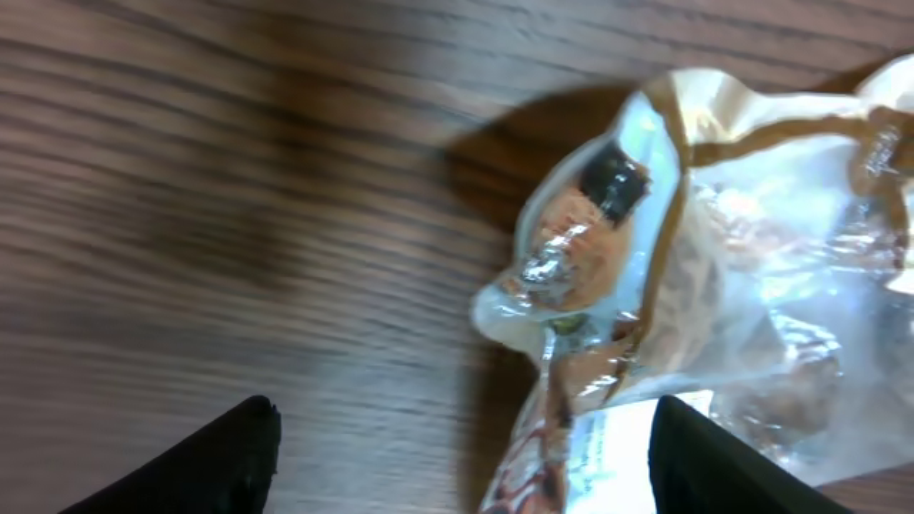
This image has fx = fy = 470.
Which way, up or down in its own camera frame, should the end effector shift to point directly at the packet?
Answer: up
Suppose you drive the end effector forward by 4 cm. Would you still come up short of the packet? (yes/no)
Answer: No
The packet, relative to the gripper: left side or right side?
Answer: right
